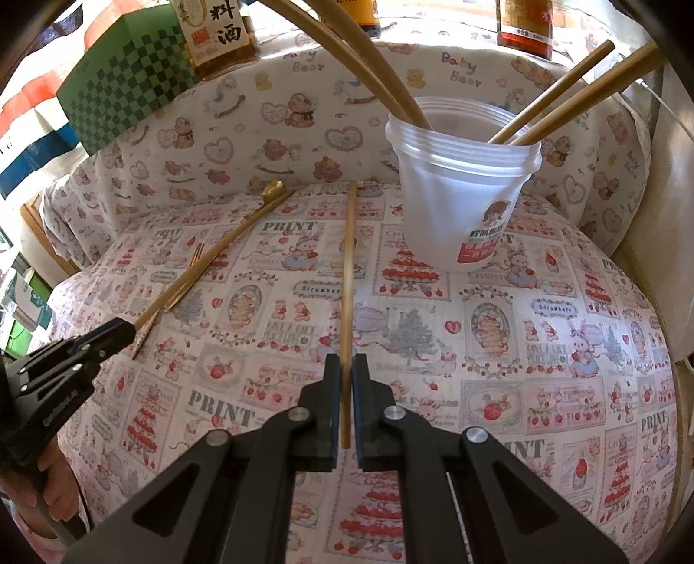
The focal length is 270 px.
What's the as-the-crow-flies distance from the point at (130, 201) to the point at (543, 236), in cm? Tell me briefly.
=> Roughly 52.6 cm in a straight line.
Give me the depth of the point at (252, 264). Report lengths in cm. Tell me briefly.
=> Maybe 21.3 cm.
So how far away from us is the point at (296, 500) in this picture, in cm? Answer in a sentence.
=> The point at (296, 500) sits about 11.0 cm away.
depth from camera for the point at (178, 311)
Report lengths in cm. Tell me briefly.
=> Roughly 19.5 cm from the viewpoint.
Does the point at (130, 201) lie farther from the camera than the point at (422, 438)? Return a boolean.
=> true
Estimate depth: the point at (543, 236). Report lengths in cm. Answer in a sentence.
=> I'd estimate 18.9 cm.
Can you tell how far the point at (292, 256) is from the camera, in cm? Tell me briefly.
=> Somewhere near 21.1 cm.
